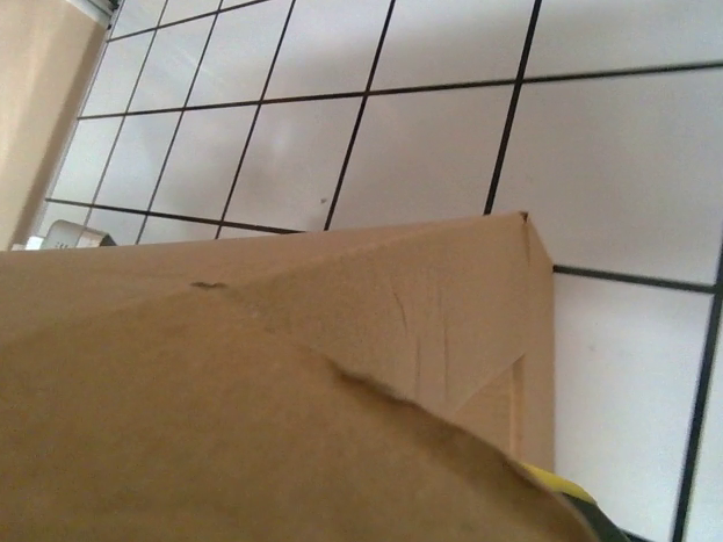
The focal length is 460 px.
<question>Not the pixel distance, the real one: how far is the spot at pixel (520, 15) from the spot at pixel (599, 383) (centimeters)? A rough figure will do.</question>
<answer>20 centimeters</answer>
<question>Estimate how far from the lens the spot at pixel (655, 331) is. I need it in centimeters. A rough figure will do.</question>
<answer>18 centimeters</answer>
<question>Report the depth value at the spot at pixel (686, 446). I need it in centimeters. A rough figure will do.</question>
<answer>17 centimeters</answer>
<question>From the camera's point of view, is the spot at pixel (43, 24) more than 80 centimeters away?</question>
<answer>no</answer>
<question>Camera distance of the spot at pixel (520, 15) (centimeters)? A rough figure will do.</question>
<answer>26 centimeters</answer>
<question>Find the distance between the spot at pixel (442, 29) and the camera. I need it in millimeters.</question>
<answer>284 millimeters</answer>
